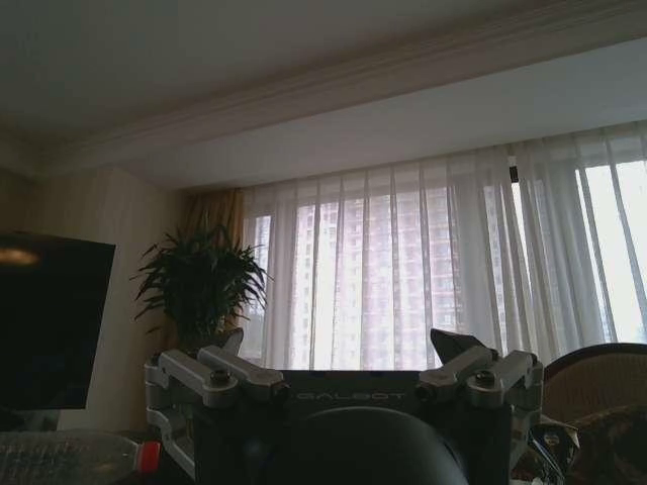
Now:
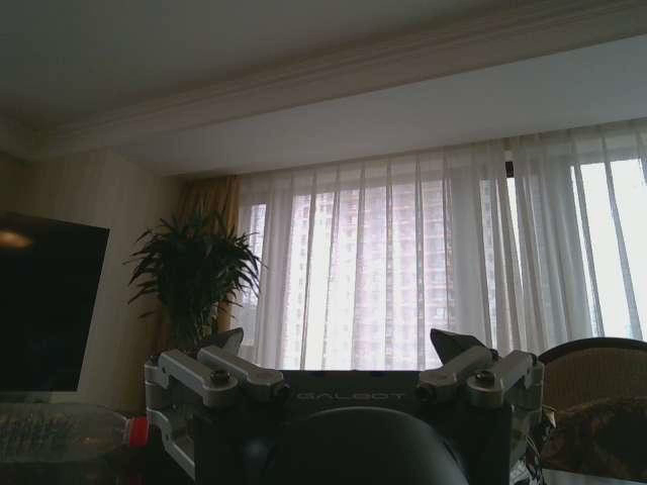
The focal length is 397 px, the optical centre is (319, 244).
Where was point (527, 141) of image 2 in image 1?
[530, 146]
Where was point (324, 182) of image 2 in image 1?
[327, 192]
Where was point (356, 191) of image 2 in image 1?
[360, 200]
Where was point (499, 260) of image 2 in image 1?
[507, 265]
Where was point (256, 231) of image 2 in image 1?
[261, 243]
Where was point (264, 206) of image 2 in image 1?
[268, 218]
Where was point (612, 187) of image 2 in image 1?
[618, 189]
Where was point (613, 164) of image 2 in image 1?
[618, 166]
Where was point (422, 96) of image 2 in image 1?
[423, 104]
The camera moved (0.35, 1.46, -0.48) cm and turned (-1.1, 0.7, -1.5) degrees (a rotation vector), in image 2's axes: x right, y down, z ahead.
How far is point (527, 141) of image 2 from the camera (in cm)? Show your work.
In image 1: (530, 146)
Lens distortion: small
With the camera's turn undone = (530, 146) rotated by (1.1, -0.7, 1.5) degrees = (527, 144)
Shift in y = 144 - 141 = 3 px, too small to triangulate
Estimated depth ≈ 245.7 cm
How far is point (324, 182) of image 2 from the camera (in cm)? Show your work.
In image 1: (327, 192)
Lens distortion: small
With the camera's turn undone = (327, 192) rotated by (1.1, -0.7, 1.5) degrees = (324, 184)
Shift in y = 184 - 182 = 2 px, too small to triangulate
Estimated depth ≈ 290.7 cm
